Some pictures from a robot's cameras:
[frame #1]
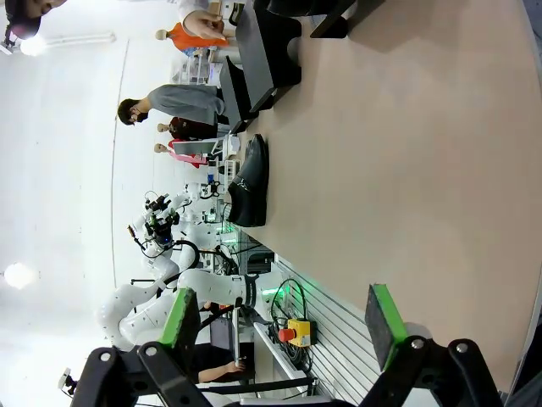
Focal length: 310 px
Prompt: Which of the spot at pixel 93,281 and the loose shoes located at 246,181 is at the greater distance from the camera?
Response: The spot at pixel 93,281 is the farther one.

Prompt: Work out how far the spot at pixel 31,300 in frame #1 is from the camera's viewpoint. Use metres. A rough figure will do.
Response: The spot at pixel 31,300 in frame #1 sits about 4.0 m away.

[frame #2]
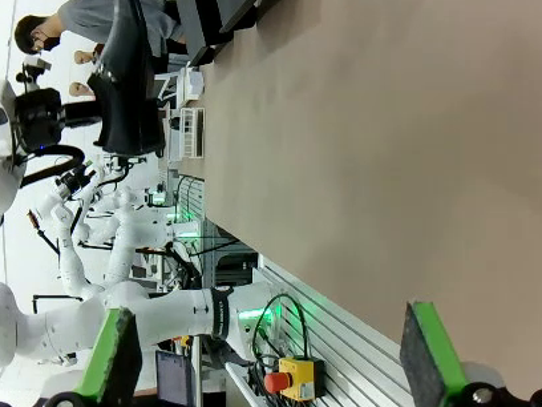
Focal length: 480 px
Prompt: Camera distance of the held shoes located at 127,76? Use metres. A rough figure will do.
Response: 0.7 m or so.

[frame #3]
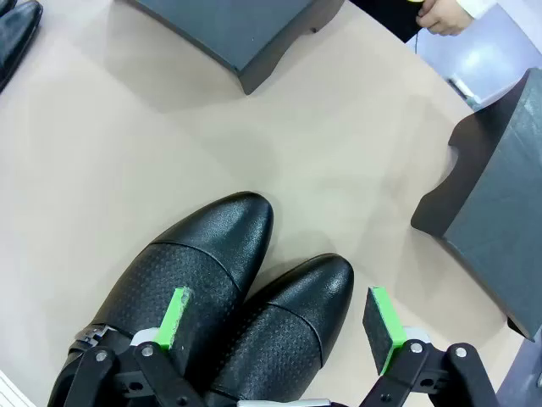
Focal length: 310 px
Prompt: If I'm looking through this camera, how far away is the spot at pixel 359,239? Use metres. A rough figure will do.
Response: Roughly 0.3 m from the viewpoint.

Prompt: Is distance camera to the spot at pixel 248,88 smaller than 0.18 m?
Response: nope

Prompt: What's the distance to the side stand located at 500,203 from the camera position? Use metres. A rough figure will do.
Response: It's 0.2 m away.

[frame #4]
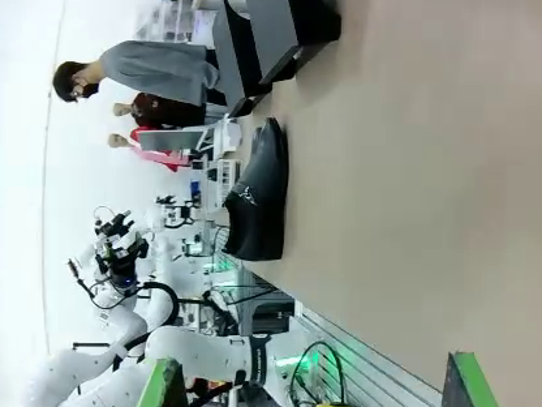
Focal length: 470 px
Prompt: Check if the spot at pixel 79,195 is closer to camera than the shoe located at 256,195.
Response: nope

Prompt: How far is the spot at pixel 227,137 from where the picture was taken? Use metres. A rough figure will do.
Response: Its depth is about 2.4 m.

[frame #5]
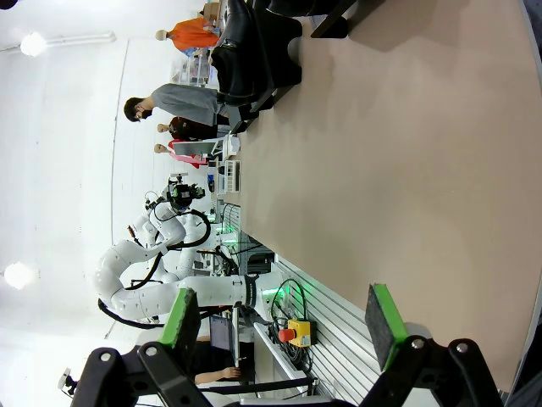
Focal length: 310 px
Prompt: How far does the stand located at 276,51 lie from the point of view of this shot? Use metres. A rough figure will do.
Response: It's roughly 0.6 m from the lens.

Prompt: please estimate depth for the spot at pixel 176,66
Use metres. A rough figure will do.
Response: It's roughly 5.0 m from the lens.

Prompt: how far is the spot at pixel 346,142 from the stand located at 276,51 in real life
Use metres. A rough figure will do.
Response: ~0.3 m

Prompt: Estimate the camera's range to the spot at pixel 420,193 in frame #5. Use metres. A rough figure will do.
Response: I'd say 0.3 m.

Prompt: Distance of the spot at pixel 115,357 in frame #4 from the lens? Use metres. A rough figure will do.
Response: About 1.2 m.

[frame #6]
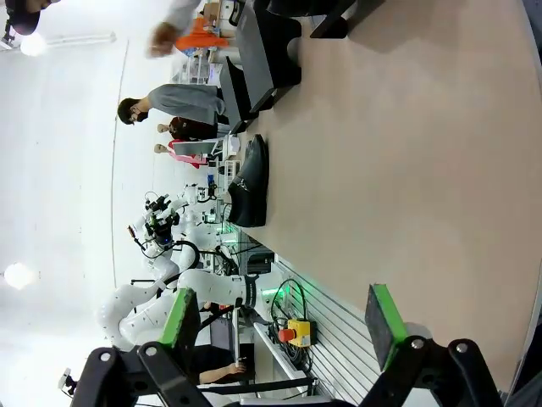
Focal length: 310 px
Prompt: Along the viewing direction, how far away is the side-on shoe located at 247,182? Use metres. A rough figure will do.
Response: Roughly 0.9 m from the viewpoint.

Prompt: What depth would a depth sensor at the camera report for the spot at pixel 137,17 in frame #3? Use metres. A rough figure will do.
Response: The spot at pixel 137,17 in frame #3 sits about 0.3 m away.

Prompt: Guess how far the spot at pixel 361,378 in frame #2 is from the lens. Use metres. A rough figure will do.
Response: Somewhere near 0.7 m.

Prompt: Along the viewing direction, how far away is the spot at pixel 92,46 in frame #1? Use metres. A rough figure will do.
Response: Depth: 4.4 m.

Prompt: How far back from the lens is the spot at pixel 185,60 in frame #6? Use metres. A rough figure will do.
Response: It's 4.9 m away.

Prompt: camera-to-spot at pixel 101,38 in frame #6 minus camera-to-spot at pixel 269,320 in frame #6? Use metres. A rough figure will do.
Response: 3.3 m farther.

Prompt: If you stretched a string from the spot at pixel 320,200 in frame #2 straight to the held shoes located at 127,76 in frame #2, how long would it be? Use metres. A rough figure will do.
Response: The distance is about 0.3 m.

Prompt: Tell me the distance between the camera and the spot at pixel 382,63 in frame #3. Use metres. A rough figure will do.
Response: 0.3 m.

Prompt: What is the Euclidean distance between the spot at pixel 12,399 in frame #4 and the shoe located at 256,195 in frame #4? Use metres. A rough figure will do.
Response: It comes to 5.1 m.

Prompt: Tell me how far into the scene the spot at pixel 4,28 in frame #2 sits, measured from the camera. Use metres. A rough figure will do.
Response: 4.5 m from the camera.

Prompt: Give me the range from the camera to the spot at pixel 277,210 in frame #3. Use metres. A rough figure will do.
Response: 0.3 m or so.

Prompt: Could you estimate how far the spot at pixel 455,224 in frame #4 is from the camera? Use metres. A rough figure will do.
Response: Close to 0.4 m.

